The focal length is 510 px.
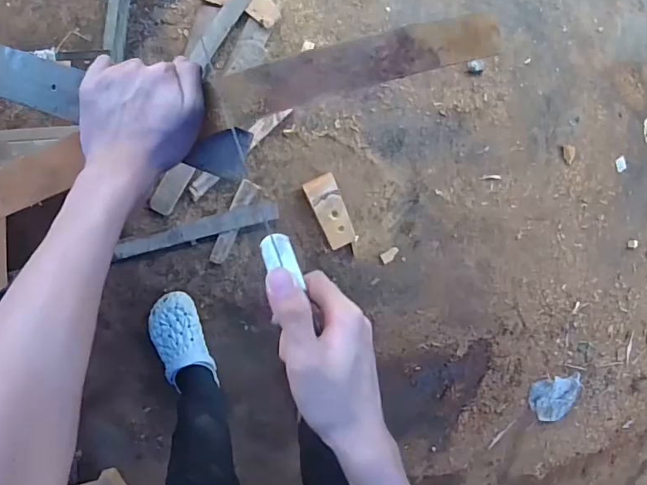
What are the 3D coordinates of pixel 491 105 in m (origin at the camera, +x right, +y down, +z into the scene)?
(0.412, -0.333, 1.161)

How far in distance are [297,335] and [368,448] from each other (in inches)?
3.72

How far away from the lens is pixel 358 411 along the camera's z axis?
1.089 ft

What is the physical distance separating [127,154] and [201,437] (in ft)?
2.182

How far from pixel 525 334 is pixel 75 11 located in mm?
1395

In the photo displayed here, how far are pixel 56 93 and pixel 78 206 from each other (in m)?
0.145

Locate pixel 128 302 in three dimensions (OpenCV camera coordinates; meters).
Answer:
(-0.453, 0.137, 1.122)

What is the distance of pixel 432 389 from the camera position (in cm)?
131.0

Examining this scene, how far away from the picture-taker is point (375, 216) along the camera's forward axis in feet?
3.822

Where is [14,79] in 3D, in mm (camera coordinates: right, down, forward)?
(-275, -152, 382)

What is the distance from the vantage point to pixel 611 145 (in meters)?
1.258

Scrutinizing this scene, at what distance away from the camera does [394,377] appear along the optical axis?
4.246 ft

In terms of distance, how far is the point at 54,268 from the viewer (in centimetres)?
28.4

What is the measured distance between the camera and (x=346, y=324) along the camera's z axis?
35.2 centimetres

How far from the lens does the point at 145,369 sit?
1165 millimetres

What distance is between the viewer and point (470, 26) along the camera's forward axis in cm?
44.1
